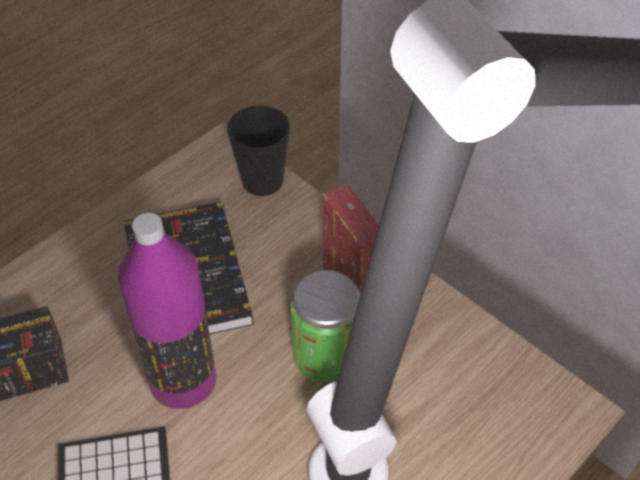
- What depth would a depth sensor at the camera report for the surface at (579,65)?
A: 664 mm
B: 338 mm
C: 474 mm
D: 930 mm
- A
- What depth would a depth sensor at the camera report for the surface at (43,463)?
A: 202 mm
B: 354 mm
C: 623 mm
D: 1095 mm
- D
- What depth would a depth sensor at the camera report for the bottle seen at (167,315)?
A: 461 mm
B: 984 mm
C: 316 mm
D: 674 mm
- B
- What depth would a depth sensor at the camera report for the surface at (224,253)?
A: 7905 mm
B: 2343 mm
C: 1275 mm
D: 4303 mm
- C
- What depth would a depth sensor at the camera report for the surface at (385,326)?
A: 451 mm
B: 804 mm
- B
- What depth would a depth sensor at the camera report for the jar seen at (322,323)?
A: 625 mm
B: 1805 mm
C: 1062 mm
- C
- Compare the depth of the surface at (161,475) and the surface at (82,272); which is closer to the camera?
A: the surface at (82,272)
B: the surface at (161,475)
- B
